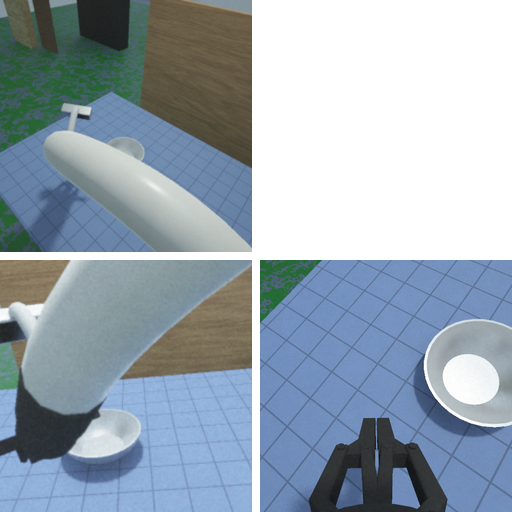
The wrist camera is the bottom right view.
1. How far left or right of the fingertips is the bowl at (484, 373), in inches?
Right: 5.6 inches
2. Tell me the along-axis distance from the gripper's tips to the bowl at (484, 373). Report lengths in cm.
About 10.6 centimetres
